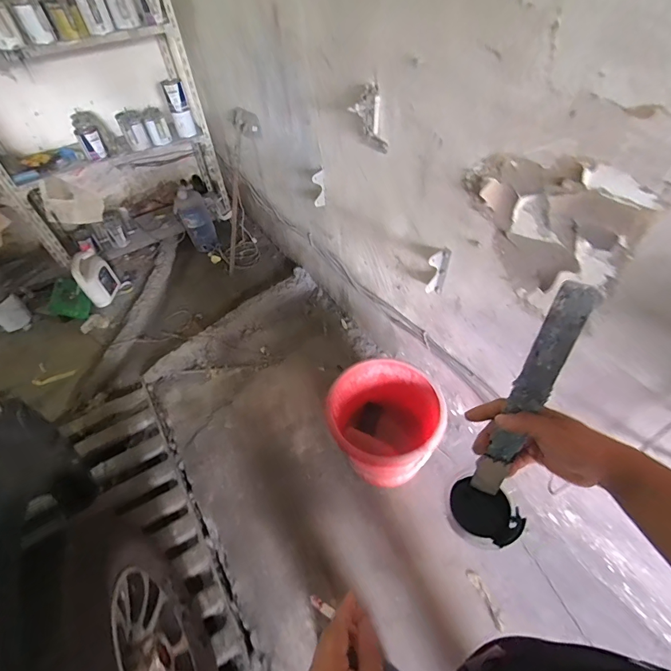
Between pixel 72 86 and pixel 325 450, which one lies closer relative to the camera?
pixel 325 450

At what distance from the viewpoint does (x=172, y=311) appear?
2.112 meters

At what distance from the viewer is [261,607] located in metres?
1.201

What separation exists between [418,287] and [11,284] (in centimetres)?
233.0

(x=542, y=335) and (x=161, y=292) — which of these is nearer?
(x=542, y=335)

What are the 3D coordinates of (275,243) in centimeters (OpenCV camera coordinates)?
(-40.1, -61.3, 246.4)

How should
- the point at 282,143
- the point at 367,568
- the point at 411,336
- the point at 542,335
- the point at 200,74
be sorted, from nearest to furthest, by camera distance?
the point at 542,335, the point at 367,568, the point at 411,336, the point at 282,143, the point at 200,74

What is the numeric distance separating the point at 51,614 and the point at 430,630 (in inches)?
38.69

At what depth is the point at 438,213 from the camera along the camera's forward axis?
101.8 centimetres

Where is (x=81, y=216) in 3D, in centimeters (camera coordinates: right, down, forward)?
(-149.5, -69.9, 218.7)

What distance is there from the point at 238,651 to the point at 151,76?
285.5 centimetres

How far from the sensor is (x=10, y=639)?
511 mm

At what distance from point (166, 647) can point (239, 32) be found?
2041 mm

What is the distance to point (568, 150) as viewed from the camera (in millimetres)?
664

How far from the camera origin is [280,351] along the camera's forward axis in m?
1.908

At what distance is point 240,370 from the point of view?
1836 mm

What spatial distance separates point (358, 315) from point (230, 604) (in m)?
1.238

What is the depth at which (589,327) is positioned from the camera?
79.5cm

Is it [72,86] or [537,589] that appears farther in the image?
[72,86]

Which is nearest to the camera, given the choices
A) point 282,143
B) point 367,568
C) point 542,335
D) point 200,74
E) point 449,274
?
point 542,335

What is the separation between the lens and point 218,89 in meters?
1.982

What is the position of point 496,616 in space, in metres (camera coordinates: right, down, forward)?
(0.487, 0.853, 1.125)

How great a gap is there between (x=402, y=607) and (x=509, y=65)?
140.1 cm
